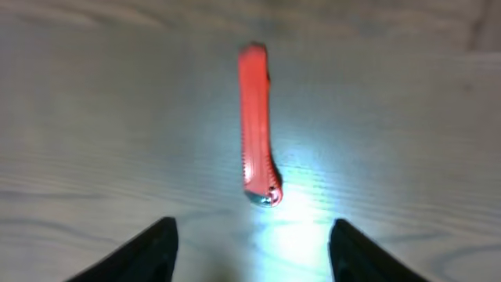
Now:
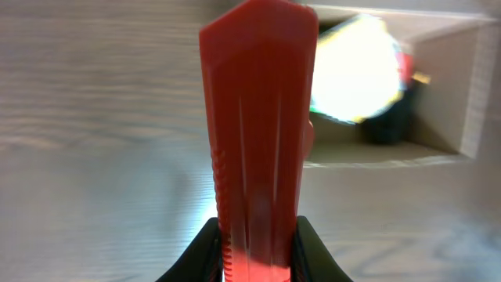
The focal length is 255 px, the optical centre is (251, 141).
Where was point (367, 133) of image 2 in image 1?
out of view
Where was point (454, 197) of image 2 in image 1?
out of view
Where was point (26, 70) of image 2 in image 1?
out of view
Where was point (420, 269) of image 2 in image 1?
out of view
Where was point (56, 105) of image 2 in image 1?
out of view
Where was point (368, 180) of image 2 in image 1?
out of view
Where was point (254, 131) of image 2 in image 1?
moved
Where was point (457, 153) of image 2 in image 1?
out of view
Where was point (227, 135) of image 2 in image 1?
moved
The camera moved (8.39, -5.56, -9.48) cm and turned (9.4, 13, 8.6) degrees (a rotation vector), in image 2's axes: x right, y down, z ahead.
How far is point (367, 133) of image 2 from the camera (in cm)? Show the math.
In image 1: out of view, so can't triangulate
Estimated depth ≈ 33.3 cm
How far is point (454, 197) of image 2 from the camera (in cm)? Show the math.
In image 1: out of view, so can't triangulate
Estimated depth ≈ 39.1 cm
